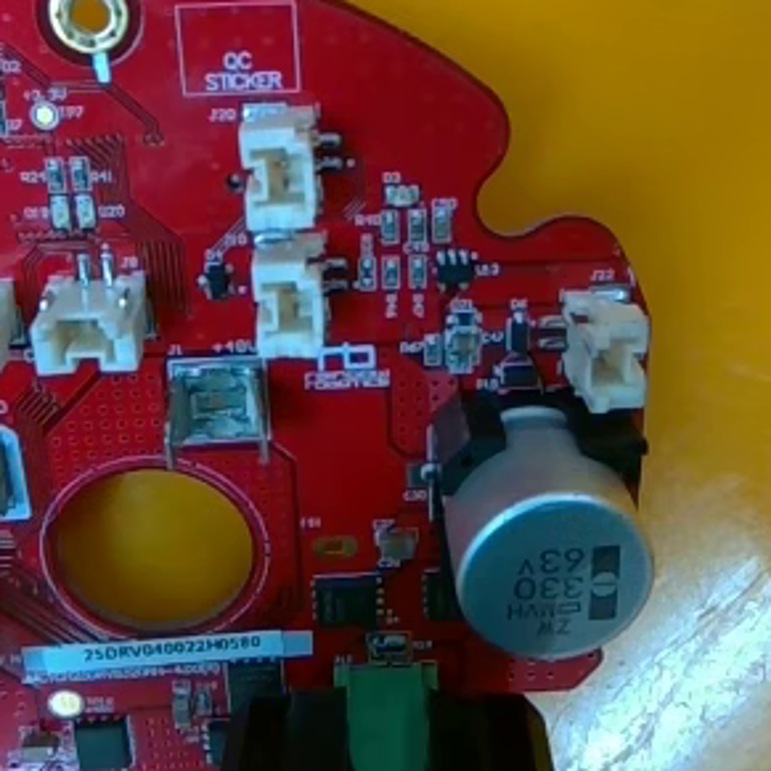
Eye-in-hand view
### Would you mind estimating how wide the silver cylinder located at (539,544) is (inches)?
0.6 in.

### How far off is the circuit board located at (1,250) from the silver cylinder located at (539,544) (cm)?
5.0 cm.

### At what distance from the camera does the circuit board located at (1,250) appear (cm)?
8.7 cm.

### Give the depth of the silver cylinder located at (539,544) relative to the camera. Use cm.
8.3 cm.

